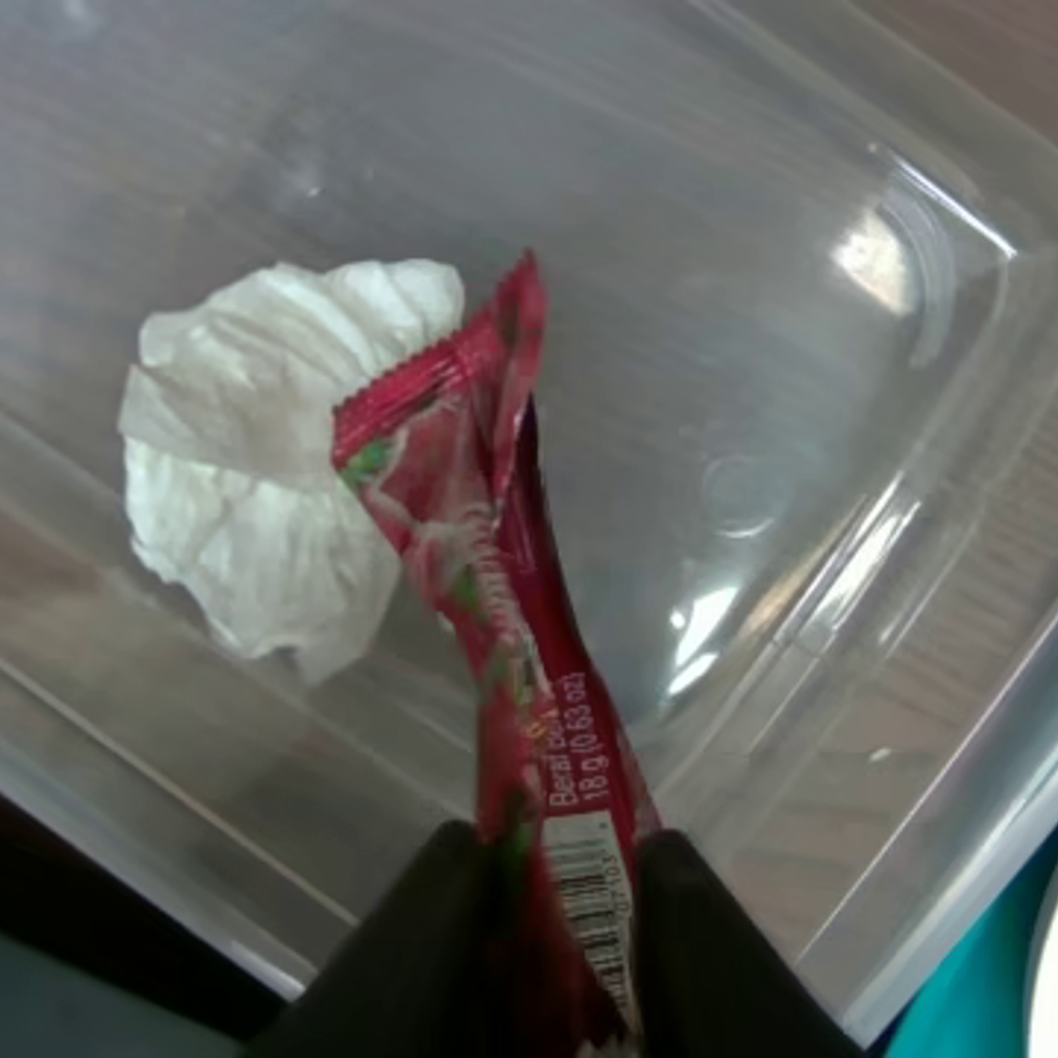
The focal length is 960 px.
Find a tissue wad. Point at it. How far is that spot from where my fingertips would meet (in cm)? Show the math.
Where the fingertips would meet: pixel (554, 870), depth ≈ 9.5 cm
Tissue wad: pixel (251, 527), depth ≈ 17.7 cm
Forward = object depth - fingertip depth = 17.7 - 9.5 = 8.2 cm
Right of the fingertips ≈ -5.7 cm
Down from the fingertips ≈ -3.5 cm
Distance = sqrt(forward^2 + right^2 + down^2) = sqrt(8.2^2 + (-5.7)^2 + (-3.5)^2) = 10.6 cm
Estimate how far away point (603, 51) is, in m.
0.214
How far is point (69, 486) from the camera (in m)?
0.215
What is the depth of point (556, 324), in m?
0.214
